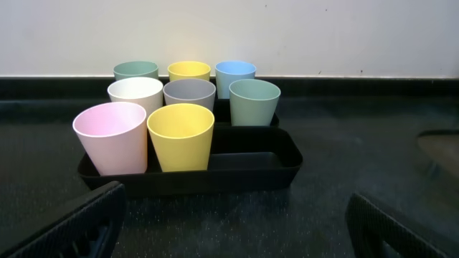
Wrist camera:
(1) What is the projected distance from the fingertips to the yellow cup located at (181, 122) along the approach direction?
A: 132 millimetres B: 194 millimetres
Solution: B: 194 millimetres
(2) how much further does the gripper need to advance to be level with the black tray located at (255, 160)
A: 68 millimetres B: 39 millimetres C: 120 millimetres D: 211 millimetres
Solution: D: 211 millimetres
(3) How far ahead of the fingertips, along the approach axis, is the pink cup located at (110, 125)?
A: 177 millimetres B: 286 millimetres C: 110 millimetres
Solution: A: 177 millimetres
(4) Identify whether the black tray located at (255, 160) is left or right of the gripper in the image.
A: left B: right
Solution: B: right
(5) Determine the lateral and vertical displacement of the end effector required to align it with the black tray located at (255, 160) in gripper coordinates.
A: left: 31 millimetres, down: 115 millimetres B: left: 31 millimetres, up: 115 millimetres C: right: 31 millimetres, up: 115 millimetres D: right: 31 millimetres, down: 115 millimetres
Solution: D: right: 31 millimetres, down: 115 millimetres
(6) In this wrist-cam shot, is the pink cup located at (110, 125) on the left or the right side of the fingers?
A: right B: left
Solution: B: left
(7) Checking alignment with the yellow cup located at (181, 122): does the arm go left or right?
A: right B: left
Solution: B: left
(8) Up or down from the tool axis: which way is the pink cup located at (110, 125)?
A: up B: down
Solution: B: down
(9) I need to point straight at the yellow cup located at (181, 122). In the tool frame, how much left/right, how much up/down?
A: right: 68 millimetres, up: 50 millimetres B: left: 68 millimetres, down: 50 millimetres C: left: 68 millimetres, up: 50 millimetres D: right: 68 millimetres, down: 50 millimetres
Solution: B: left: 68 millimetres, down: 50 millimetres
